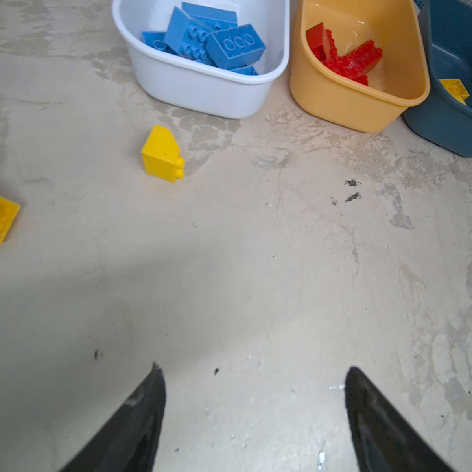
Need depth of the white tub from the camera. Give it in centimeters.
25.0 cm
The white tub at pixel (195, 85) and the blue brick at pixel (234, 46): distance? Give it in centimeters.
7.5 cm
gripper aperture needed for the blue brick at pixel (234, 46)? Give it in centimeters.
4.3 cm
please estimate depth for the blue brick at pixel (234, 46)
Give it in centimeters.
28.5 cm
